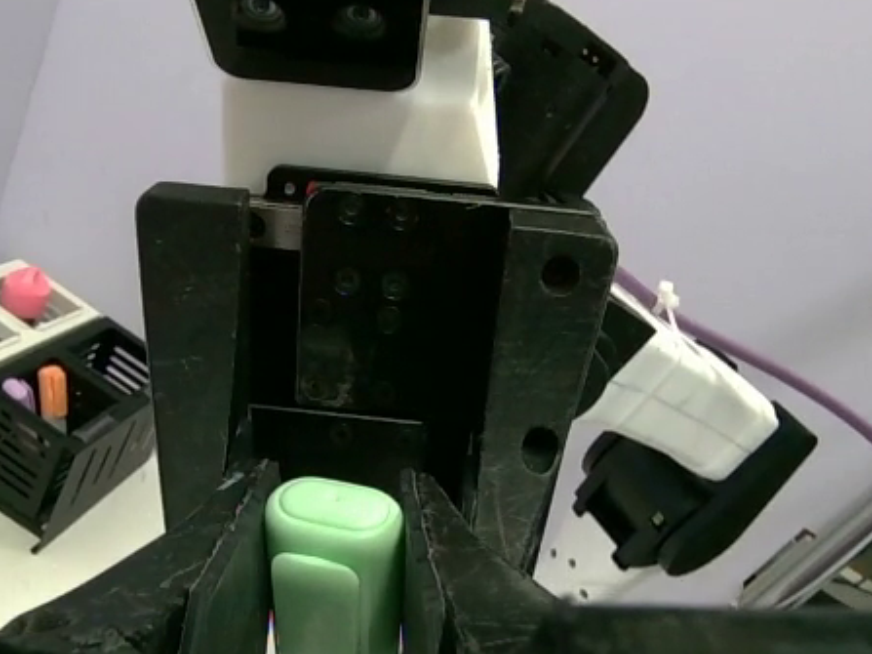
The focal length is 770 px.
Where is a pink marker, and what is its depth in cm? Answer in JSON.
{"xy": [28, 289], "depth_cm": 72.4}
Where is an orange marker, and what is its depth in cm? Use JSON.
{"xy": [53, 391], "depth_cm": 68.2}
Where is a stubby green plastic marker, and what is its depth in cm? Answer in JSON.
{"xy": [332, 533], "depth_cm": 11.9}
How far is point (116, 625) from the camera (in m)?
0.073
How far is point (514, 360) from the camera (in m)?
0.148
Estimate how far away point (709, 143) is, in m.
0.689
